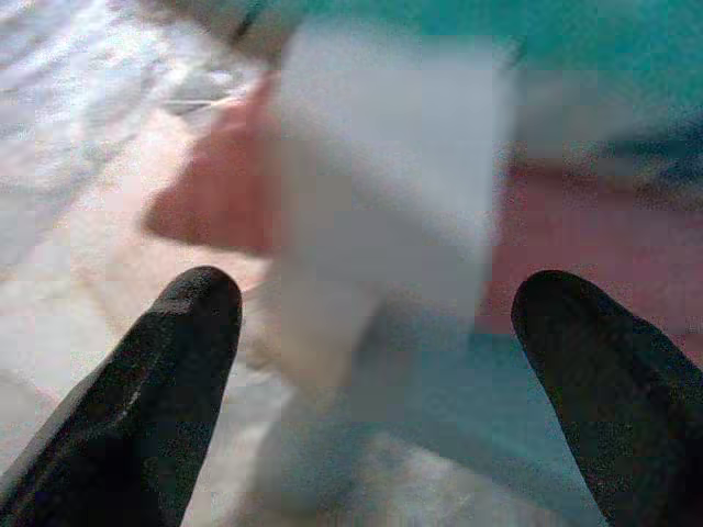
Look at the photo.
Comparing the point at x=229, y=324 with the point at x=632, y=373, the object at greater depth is the point at x=229, y=324.
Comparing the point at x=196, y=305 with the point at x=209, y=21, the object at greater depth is the point at x=209, y=21.
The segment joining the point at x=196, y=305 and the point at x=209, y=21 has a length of 36 inches.
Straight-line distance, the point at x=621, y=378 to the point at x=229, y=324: 3 inches.
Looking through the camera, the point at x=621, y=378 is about 3 inches away.
